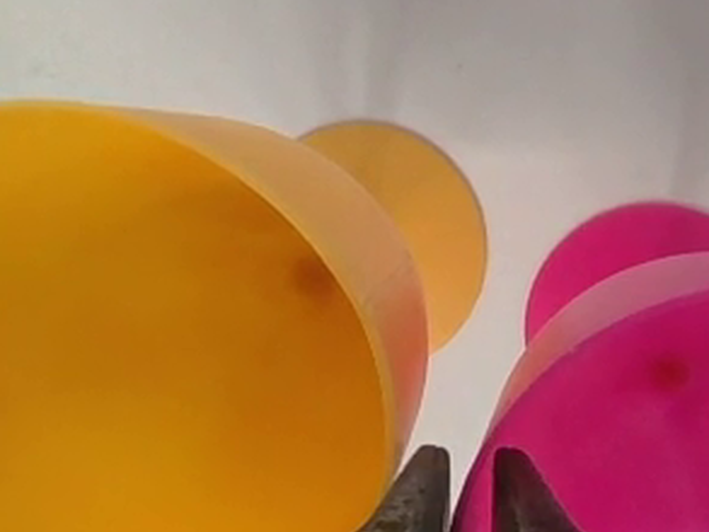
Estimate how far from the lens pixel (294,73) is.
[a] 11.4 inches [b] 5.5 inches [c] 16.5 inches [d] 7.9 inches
a
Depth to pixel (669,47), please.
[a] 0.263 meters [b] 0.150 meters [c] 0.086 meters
a
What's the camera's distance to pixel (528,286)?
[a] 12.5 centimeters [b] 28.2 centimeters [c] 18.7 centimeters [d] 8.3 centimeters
b
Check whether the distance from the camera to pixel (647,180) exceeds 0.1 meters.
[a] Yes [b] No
a
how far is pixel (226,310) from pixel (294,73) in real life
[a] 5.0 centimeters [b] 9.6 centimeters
b
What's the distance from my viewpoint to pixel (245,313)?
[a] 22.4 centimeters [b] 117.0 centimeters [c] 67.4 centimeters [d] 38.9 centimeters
a
